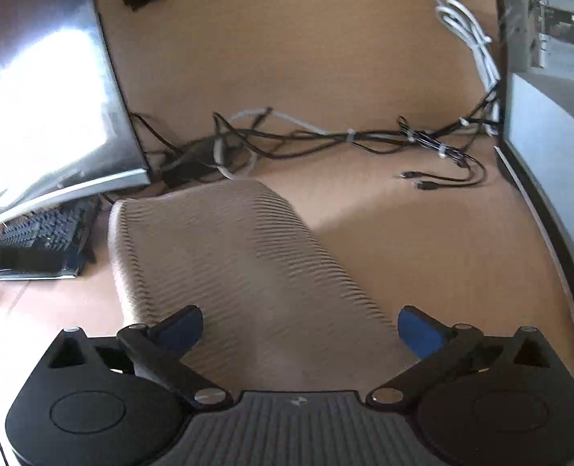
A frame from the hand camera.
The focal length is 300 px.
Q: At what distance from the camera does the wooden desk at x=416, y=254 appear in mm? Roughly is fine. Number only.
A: 202
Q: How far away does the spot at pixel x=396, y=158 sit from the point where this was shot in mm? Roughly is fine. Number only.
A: 298
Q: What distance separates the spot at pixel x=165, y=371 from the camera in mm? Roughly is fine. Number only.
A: 66
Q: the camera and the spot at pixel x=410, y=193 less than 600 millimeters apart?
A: Yes
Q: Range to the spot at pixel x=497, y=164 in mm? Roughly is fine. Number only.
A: 246
